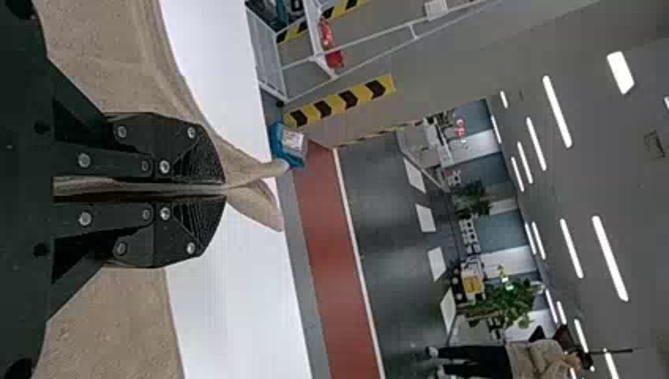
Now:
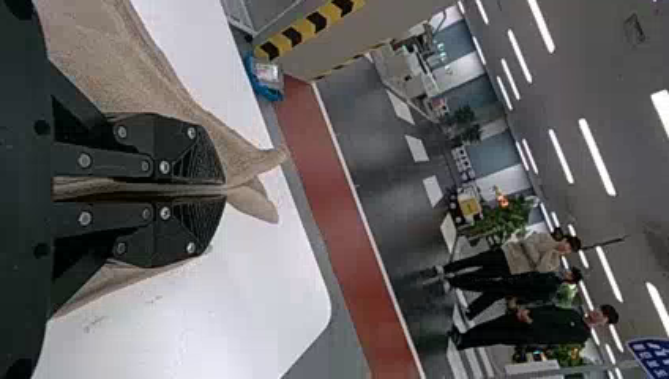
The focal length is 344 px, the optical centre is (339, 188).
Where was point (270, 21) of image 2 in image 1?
[304, 92]
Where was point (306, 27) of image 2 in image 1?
[337, 103]
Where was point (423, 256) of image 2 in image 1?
[418, 331]
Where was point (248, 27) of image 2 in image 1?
[282, 95]
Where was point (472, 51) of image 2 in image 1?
[489, 129]
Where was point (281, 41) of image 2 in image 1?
[311, 112]
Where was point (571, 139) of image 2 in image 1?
[584, 234]
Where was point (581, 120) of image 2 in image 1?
[595, 217]
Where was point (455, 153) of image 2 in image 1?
[462, 225]
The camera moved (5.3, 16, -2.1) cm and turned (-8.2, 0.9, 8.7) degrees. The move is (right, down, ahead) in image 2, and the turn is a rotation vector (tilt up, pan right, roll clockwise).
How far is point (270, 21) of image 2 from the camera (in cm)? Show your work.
Same point in image 1: (304, 92)
Lens distortion: small
Corrected for the turn = (304, 92) rotated by (8.2, -0.9, -8.7) degrees = (278, 44)
Shift in y = 44 - 21 = 23 px
Pixels from centre = 44 - 188 = -144 px
Depth = (focal length * move down - pixels from centre * move ahead) / shift = (344 * 16 - (-144) * (-2.1)) / 23 = (5504 - 302.4) / 23 = 5201.6 / 23 = 226.2 cm
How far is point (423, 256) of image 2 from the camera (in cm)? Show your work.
Same point in image 1: (418, 331)
Lens distortion: small
Corrected for the turn = (418, 331) rotated by (8.2, -0.9, -8.7) degrees = (425, 264)
Shift in y = 264 - 256 = 8 px, too small to triangulate
Depth ~ 466.1 cm
